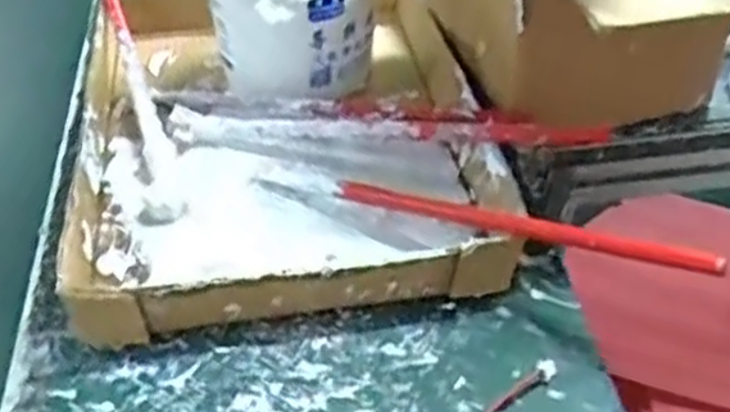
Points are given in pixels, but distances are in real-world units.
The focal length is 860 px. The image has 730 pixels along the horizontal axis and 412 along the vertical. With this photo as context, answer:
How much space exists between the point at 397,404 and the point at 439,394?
0.068ft

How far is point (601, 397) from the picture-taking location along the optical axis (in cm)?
39.5

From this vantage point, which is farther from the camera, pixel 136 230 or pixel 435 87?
pixel 435 87

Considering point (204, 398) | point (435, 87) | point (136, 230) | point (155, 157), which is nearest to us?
point (204, 398)

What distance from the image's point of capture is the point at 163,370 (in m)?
0.415

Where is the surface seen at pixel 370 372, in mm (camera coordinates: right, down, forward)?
(2, 80, 410)

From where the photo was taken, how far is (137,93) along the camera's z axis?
55.9 centimetres

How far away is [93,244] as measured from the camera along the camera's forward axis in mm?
471

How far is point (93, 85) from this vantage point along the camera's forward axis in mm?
585

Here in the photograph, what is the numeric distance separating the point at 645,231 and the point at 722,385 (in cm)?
18.2

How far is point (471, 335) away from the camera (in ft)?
1.397

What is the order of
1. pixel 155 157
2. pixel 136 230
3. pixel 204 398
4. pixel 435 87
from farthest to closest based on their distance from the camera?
pixel 435 87 → pixel 155 157 → pixel 136 230 → pixel 204 398

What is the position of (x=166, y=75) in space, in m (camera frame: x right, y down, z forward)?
(-0.148, -0.097, 0.632)

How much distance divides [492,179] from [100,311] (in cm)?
21.8

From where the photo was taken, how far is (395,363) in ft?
1.357

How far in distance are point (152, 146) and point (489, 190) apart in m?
0.214

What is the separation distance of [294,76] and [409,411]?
25.6 cm

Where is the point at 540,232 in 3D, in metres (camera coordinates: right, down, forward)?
(0.085, 0.013, 0.415)

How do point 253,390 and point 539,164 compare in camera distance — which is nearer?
point 253,390

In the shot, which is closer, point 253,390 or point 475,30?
point 253,390

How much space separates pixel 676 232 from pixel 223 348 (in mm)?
703

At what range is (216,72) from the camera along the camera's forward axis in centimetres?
61.9

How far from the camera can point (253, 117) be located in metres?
0.543
